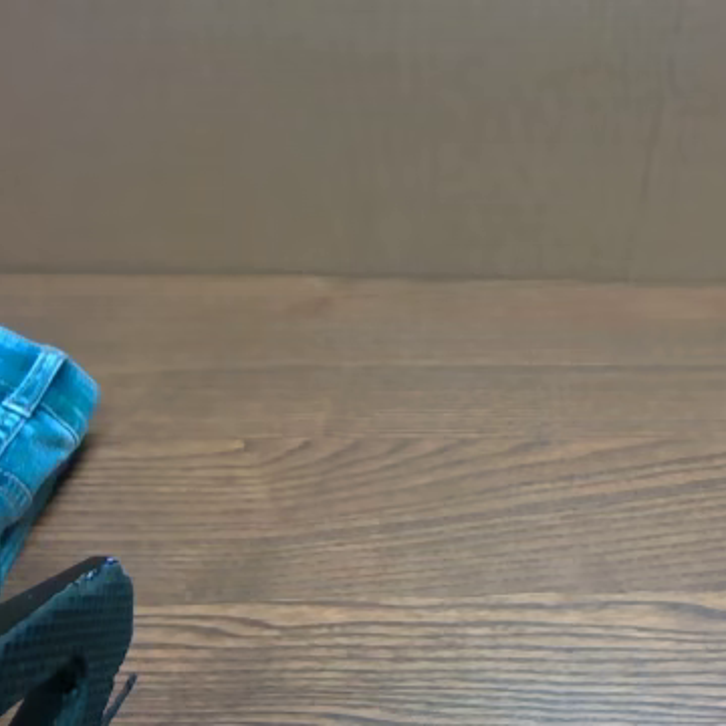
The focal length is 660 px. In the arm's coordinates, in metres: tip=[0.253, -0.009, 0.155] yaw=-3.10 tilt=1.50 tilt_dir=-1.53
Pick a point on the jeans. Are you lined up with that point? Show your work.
Jeans: at (1, 412)
Going straight down, the gripper lands: below the picture
Offset right in the picture ≈ -0.206 m
Offset up in the picture ≈ 0.189 m
Picture right, in the arm's axes = (cos(yaw), sin(yaw)) = (cos(-3.10), sin(-3.10)) = (-0.999, -0.042)
Picture up, in the arm's axes = (-sin(yaw), cos(yaw)) = (0.042, -0.999)
Move = offset right × picture right + offset up × picture up = -0.206 × (-0.999, -0.042) + 0.189 × (0.042, -0.999) = (0.214, -0.180) m
Target = tip + move = (0.253, -0.009) + (0.214, -0.180) = (0.467, -0.189) m
Length of the move = √(0.214² + (-0.180)²) = 0.280 m
Lined up (within 0.02 m)? 0.280 ≥ 0.02, so no
